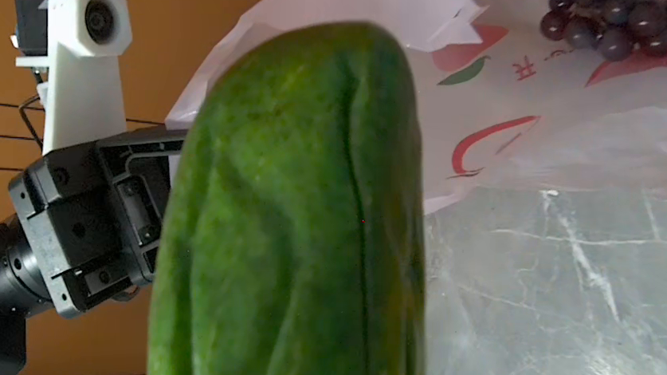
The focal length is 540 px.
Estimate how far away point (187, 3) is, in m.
0.667
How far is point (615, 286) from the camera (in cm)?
32.8
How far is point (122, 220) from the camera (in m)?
0.238
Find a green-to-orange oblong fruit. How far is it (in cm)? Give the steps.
Location: (288, 290)
Endpoints: (149, 344), (421, 344)
Size in the image = 421 - 149 = 272 px
True size ≈ 4.0 cm
Distance from the camera = focal length × true size / size in the image = 540 × 4.0 / 272 = 7.9 cm
